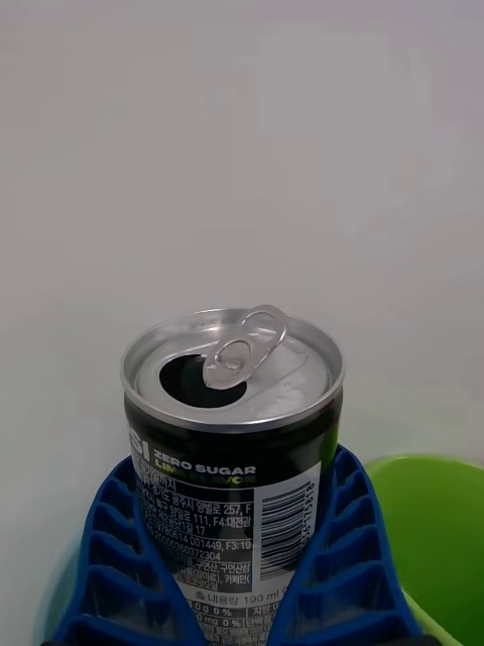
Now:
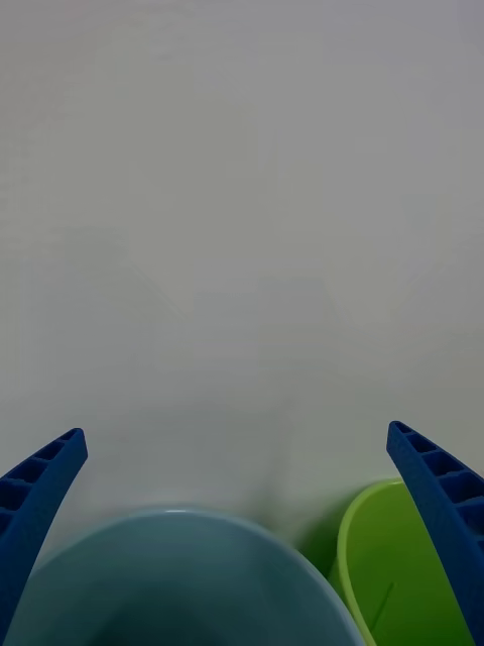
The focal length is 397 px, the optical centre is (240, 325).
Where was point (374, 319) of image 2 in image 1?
[377, 305]
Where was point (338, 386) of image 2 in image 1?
[348, 366]
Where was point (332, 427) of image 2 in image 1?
[344, 404]
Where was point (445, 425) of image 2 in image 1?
[446, 403]
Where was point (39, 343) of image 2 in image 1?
[99, 328]
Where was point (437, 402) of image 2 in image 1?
[437, 381]
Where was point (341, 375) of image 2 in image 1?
[350, 356]
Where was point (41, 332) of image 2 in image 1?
[101, 318]
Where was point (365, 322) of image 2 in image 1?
[369, 308]
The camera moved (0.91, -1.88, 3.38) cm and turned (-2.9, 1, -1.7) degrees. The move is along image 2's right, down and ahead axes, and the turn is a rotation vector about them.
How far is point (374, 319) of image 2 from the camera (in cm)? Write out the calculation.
In image 1: (377, 305)
Lens distortion: small
Without the rotation = (377, 305) rotated by (2.9, -1, 1.7) degrees = (371, 289)
Shift in y = 289 − 319 = -30 px
Pixels from centre = 289 − 325 = -36 px
Depth = (focal length × move down − pixels from centre × move ahead) / shift = (397 × (-1.88) − (-36) × 3.38) / (-30) = (-746.36 − (-121.68)) / (-30) = -624.68 / (-30) = 20.8 cm
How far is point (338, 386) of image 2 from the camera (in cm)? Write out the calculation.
In image 1: (348, 366)
Lens distortion: small
Without the rotation = (348, 366) rotated by (2.9, -1, 1.7) degrees = (339, 349)
Shift in y = 349 − 386 = -37 px
Pixels from centre = 349 − 325 = 24 px
Depth = (focal length × move down − pixels from centre × move ahead) / shift = (397 × (-1.88) − 24 × 3.38) / (-37) = (-746.36 − 81.12) / (-37) = -827.48 / (-37) = 22.4 cm
